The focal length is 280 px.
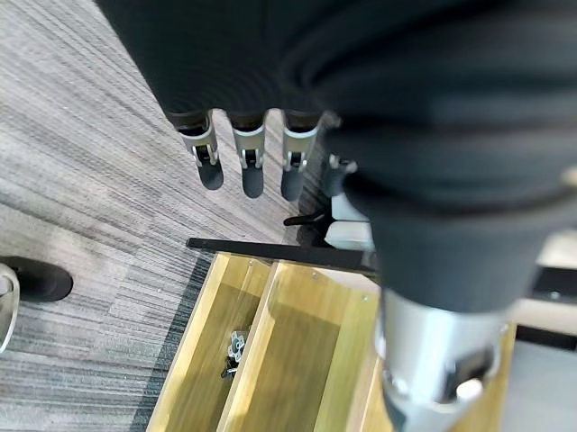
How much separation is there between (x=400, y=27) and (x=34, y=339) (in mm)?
656

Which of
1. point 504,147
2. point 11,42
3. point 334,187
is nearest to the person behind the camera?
point 504,147

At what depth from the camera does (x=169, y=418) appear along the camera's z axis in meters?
0.517

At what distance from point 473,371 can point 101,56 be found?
707 mm

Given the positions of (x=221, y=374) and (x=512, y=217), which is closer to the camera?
(x=512, y=217)

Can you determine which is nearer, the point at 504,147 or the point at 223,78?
the point at 504,147

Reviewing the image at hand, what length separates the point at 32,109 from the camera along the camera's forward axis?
1.514 ft

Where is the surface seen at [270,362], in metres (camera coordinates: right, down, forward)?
(-0.038, 0.200, 0.440)

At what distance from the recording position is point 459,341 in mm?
58

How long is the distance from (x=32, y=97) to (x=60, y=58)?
87 millimetres

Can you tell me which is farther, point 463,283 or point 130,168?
point 130,168

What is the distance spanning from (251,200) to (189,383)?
1.450 feet

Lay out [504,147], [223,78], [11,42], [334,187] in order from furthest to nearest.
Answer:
[11,42], [334,187], [223,78], [504,147]

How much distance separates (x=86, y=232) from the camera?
512mm

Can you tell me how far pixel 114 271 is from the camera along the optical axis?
21.31 inches

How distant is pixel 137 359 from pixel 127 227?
0.270 m

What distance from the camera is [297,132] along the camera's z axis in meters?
0.136

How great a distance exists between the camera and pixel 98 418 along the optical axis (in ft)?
1.744

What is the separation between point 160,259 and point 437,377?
62.0 cm

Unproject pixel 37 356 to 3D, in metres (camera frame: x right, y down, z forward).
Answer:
(-0.435, 0.207, 0.471)

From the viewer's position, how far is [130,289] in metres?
0.561

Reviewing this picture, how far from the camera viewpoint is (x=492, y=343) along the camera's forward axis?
6.2 cm

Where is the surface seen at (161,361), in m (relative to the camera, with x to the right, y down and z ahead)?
(-0.286, 0.273, 0.606)
